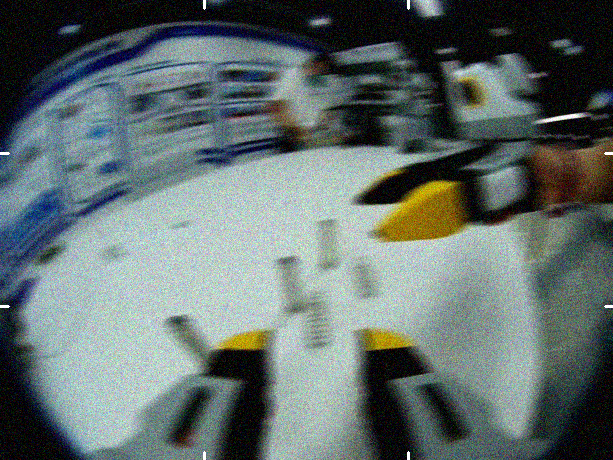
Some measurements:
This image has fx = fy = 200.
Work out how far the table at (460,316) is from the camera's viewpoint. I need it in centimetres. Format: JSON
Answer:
{"value_cm": 14.9}
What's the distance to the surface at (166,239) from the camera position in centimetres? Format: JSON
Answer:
{"value_cm": 32.2}
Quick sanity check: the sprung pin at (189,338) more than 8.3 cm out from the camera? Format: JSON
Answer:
{"value": true}
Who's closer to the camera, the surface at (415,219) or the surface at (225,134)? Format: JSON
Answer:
{"value": "surface at (415,219)"}
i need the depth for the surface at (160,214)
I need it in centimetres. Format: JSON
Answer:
{"value_cm": 45.3}
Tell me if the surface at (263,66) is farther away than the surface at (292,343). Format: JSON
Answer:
{"value": true}
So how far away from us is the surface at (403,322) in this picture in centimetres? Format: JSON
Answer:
{"value_cm": 15.8}
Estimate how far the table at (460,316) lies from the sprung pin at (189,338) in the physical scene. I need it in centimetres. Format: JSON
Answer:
{"value_cm": 23.3}
